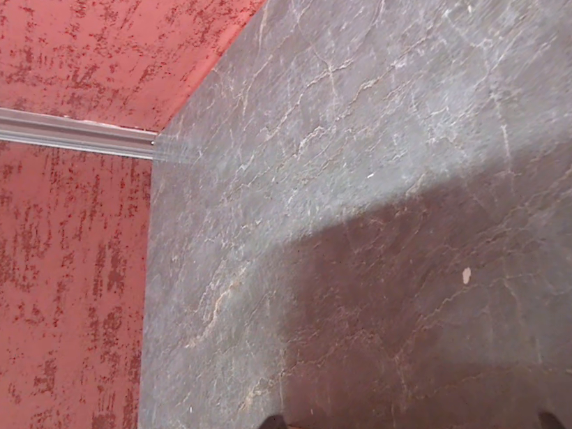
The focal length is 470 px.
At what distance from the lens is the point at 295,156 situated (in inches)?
15.40

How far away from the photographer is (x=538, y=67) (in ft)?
0.61

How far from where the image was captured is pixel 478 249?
0.21m

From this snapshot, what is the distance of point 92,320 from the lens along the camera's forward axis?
83.2cm

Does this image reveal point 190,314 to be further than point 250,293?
Yes

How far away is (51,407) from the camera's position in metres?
0.79

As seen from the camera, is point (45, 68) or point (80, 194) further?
point (80, 194)

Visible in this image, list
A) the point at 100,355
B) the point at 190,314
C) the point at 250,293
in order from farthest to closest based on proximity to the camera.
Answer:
the point at 100,355
the point at 190,314
the point at 250,293

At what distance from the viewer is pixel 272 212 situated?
0.42 metres

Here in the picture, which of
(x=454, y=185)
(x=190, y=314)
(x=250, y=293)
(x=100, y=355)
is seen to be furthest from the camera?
(x=100, y=355)

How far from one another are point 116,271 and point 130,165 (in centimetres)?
16.9

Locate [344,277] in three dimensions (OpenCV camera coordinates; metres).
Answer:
(0.041, 0.039, 0.317)

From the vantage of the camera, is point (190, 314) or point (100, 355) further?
point (100, 355)

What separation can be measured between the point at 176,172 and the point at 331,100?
1.334 ft

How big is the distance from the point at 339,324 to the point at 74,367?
610mm

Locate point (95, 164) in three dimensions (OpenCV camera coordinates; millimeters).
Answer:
(-300, -82, 875)

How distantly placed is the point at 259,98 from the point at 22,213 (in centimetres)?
51.0

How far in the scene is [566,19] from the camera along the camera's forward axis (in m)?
0.17

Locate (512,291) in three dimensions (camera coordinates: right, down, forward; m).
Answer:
(0.100, 0.033, 0.195)

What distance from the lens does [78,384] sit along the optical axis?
80.9cm

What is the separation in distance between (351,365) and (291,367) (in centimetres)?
8.3

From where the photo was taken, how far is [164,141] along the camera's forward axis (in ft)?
2.58

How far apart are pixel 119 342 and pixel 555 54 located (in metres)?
0.80
